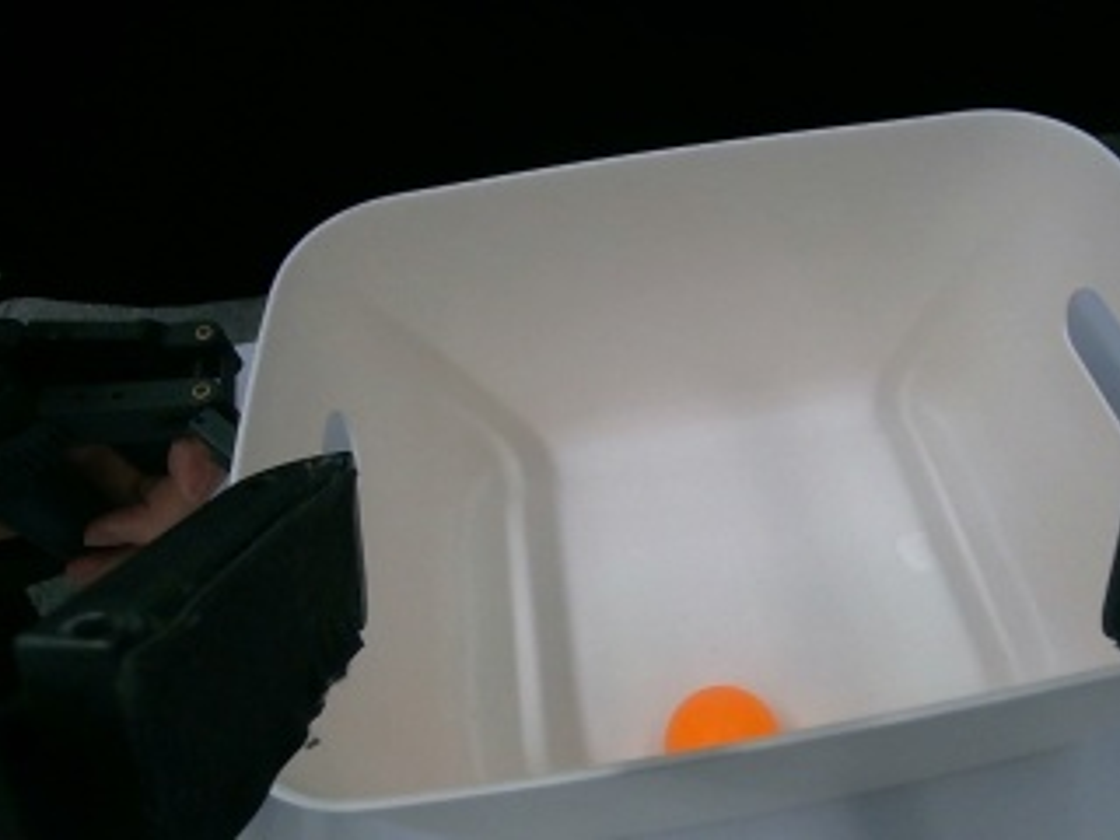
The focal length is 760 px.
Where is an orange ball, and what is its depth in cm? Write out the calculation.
Pixel: (722, 719)
Opposite edges: (665, 726), (768, 707)
Size in pixels = √((768 - 665)² + (726 - 707)²) = 105 px
Real size ≈ 3.9 cm
Depth = focal length × real size / size in pixels = 760 × 3.9 / 105 = 28.2 cm
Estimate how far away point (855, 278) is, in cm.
30.6
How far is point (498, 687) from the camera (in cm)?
29.8
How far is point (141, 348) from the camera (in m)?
0.228
